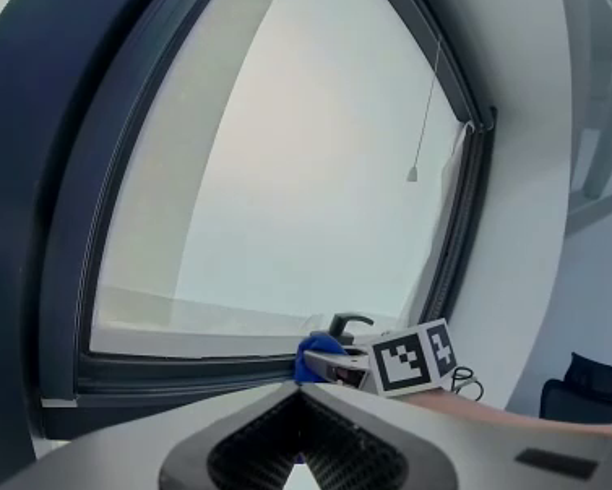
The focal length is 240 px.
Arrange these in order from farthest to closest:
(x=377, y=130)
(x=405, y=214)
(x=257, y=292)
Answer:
(x=405, y=214), (x=377, y=130), (x=257, y=292)

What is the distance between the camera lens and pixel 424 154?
1.899 ft

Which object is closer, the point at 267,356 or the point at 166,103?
the point at 166,103

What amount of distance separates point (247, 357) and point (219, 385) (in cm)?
5.1

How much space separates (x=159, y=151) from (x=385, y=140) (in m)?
0.407

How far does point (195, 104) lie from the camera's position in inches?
9.54

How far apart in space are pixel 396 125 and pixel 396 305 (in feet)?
1.491

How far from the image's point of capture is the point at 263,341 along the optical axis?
0.347m

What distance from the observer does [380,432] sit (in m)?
0.061

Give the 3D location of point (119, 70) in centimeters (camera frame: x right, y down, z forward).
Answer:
(-13.2, -12.8, 13.0)

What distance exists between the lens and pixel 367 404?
0.079m

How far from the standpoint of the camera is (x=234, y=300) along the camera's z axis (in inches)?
12.81

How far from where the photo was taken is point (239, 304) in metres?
0.331

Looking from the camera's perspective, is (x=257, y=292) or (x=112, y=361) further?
(x=257, y=292)

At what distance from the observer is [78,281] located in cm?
13.9

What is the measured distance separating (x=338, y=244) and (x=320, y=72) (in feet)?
0.935

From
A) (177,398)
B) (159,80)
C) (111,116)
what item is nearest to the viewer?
(111,116)

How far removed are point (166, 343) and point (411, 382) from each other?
270 millimetres

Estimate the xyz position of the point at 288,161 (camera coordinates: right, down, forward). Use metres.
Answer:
(-0.025, -0.118, 0.336)

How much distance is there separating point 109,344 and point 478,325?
2.723 ft

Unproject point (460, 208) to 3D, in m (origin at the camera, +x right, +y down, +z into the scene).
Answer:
(0.472, -0.116, 0.684)

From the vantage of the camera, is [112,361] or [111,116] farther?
[112,361]

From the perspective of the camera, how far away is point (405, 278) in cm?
63.5
